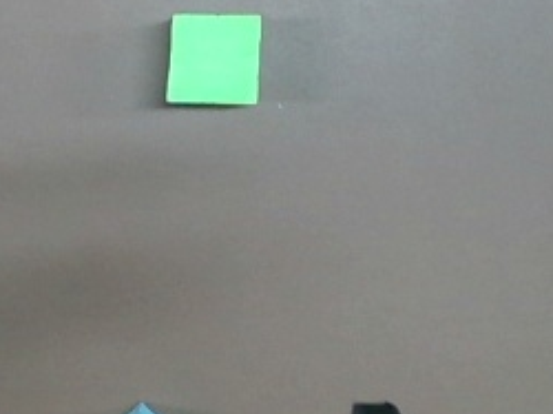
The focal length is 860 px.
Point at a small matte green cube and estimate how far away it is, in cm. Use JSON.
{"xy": [211, 45], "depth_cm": 56.2}
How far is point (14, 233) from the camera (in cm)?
63.3
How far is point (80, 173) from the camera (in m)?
0.629
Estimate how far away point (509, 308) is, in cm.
62.1
